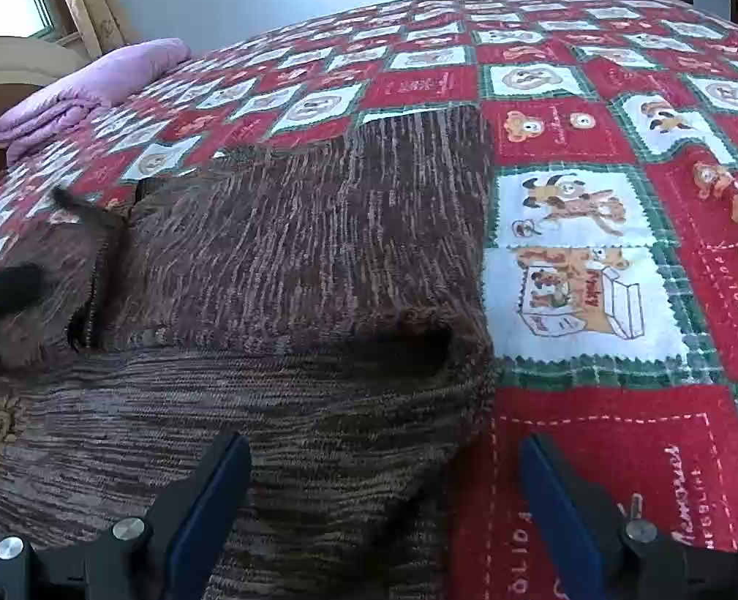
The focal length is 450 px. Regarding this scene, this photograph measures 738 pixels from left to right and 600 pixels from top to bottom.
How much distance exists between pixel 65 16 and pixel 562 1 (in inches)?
71.81

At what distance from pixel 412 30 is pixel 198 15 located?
71.54 inches

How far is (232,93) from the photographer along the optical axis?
56.1 cm

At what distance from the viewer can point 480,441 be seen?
11.9 cm

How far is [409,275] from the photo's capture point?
157mm

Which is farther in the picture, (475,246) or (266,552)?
(475,246)

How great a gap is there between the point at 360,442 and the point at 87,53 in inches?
75.63

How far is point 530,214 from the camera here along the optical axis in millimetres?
195

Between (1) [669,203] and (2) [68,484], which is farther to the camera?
(1) [669,203]

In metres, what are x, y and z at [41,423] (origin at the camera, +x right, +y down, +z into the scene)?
(-0.164, 0.059, 0.174)

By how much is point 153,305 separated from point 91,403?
57 mm

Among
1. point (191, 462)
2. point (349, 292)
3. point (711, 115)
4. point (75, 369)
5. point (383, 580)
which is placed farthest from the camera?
point (711, 115)

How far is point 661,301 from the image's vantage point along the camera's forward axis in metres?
0.138

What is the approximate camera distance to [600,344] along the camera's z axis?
5.24 inches

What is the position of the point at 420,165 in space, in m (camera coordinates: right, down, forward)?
(0.026, -0.068, 0.218)

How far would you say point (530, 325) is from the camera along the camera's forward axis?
147mm

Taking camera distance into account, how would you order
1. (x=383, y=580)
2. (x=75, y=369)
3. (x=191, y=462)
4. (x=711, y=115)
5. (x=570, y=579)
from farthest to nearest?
1. (x=711, y=115)
2. (x=75, y=369)
3. (x=191, y=462)
4. (x=383, y=580)
5. (x=570, y=579)

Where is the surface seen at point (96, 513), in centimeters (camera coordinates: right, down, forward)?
(-9.9, 7.5, 12.6)

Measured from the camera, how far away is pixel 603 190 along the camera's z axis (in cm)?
19.9

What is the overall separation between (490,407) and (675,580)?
78 millimetres

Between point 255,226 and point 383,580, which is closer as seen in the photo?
point 383,580

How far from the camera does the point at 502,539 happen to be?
9.8 centimetres

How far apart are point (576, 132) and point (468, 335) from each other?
0.651 feet
